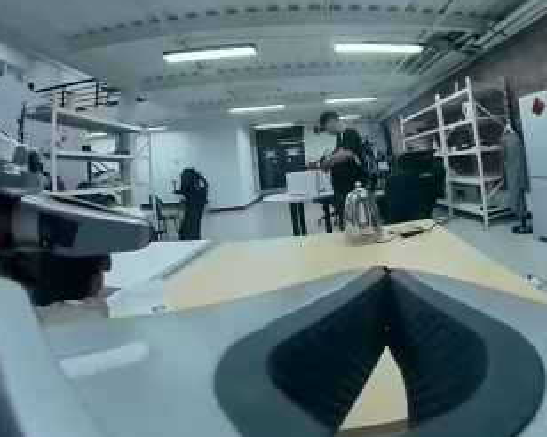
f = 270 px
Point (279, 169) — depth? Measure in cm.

~560.0 cm

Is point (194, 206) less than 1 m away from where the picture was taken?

no

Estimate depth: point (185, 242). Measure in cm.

~146.3 cm

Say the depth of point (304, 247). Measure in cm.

~112.8 cm

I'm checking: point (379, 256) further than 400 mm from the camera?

yes

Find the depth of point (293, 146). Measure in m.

~5.481 m

